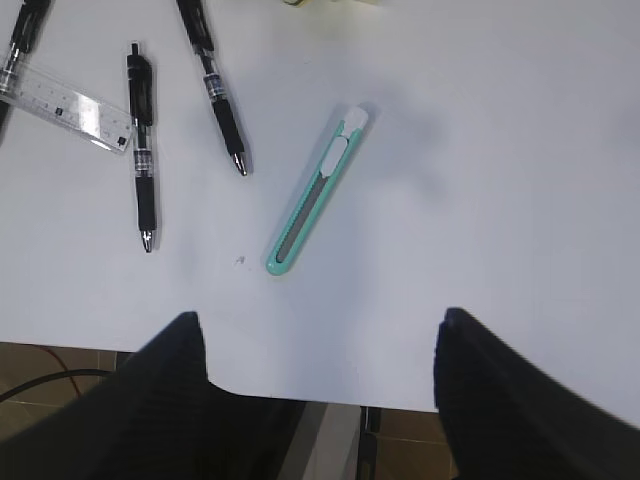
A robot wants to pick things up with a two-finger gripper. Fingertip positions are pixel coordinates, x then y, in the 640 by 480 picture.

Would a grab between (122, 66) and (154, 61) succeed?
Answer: No

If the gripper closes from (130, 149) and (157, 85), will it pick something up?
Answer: No

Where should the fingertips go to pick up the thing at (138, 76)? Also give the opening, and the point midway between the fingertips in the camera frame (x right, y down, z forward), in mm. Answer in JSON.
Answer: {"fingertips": [[123, 151], [167, 149]], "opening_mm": 34, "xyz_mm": [-128, -51, 356]}

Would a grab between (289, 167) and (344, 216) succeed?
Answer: Yes

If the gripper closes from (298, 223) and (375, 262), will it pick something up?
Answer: No

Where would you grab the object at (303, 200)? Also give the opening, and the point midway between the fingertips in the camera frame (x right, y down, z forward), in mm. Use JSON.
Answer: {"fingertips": [[293, 180], [340, 206]], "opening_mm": 38, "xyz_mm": [-4, -19, 339]}

